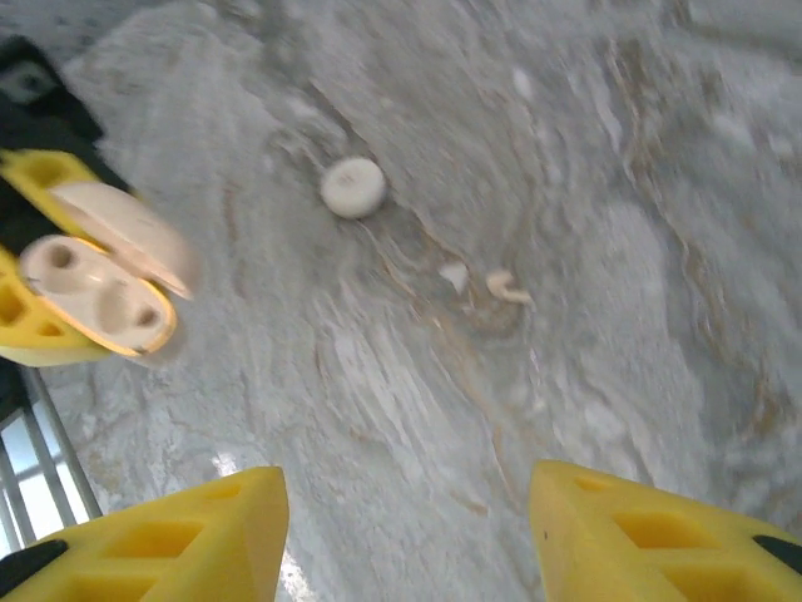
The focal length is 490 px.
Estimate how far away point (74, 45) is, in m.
0.598
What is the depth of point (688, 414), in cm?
27.7
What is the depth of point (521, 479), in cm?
28.3
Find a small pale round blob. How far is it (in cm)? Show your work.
Position in the image: (352, 184)
Edge pixels: (324, 203), (383, 173)
Size in pixels = sqrt((383 - 324)^2 + (203 - 173)^2) = 66 px
Real size: about 5.0 cm
Distance = focal length * real size / size in pixels = 490 * 5.0 / 66 = 37.1 cm
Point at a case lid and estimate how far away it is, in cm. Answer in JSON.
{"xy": [143, 243], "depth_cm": 14.0}
